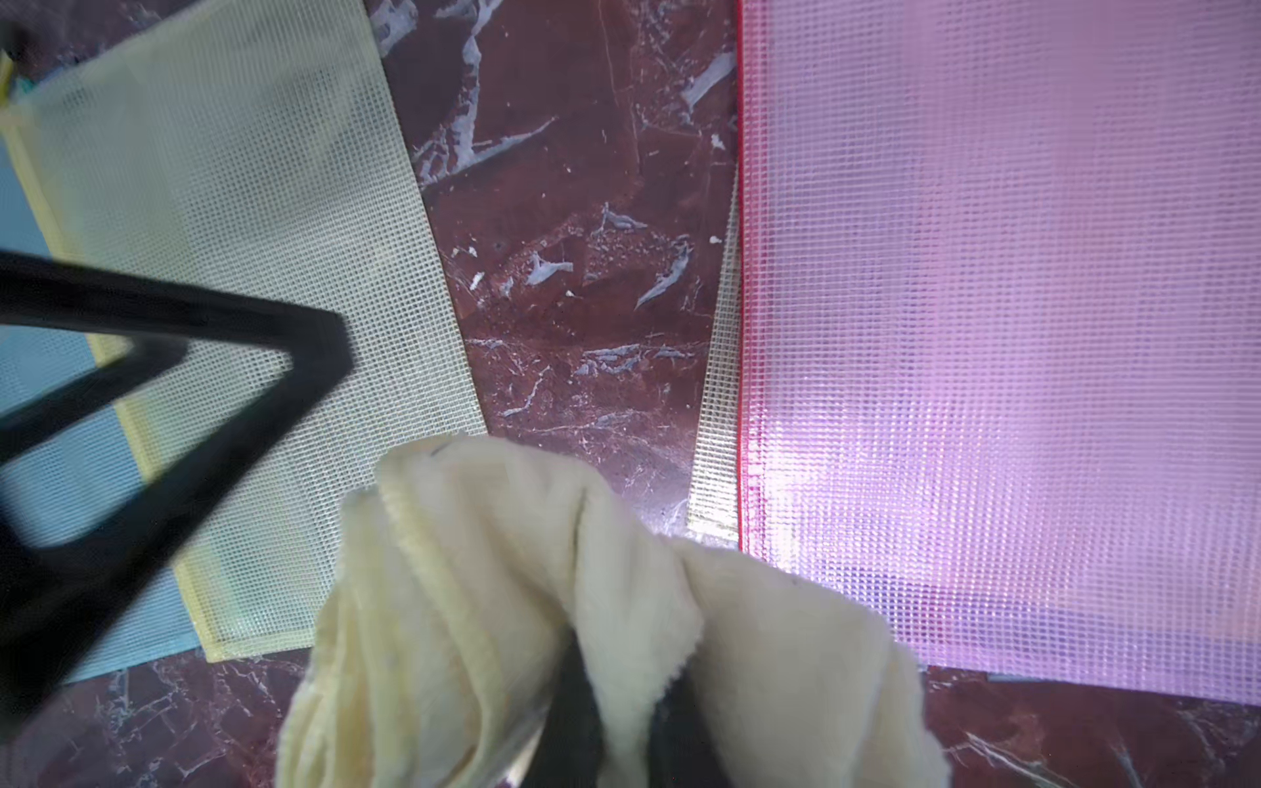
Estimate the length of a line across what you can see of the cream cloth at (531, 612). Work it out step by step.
Actual span ≈ 11.1 cm
Endpoints: (321, 612), (875, 612)
Span in the image = 875 - 321 = 554 px
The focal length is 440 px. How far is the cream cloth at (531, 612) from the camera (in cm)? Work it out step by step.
Depth = focal length * actual span / span in the image = 440 * 11.1 / 554 = 8.8 cm
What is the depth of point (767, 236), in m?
0.204
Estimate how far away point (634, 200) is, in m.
0.216
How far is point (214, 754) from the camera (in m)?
0.322
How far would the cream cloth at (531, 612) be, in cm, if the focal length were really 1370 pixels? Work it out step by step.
Depth = focal length * actual span / span in the image = 1370 * 11.1 / 554 = 27.4 cm
